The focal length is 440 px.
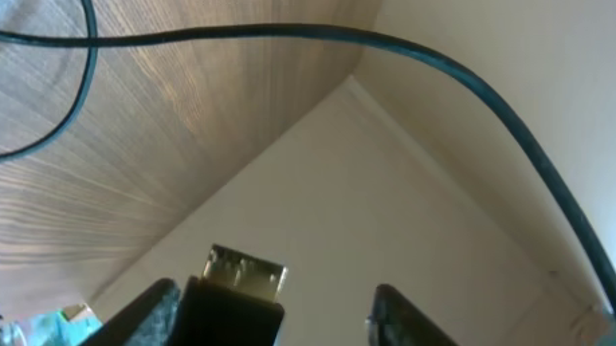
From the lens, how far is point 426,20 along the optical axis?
2.237 feet

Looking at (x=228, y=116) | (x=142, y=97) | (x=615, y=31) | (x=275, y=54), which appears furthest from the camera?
(x=228, y=116)

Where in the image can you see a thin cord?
(252, 32)

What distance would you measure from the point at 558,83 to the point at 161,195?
588mm

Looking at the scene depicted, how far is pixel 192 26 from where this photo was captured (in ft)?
1.22

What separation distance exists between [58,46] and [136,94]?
0.13m

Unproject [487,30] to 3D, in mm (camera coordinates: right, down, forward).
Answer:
(243, -194, 593)

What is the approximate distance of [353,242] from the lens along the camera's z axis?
38.44 inches

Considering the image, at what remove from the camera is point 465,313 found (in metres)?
0.96

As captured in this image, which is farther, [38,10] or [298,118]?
[298,118]

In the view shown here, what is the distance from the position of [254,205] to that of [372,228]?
0.875 feet

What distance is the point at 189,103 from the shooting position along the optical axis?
49.8 centimetres

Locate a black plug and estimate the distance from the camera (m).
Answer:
(234, 317), 0.085 m

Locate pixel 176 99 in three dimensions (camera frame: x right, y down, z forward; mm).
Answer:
(-143, -80, 462)

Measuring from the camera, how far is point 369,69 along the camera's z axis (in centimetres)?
95.2

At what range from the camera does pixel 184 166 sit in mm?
661

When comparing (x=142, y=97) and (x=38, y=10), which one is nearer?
(x=38, y=10)

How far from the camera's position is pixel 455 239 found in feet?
3.23

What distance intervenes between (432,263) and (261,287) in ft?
3.09
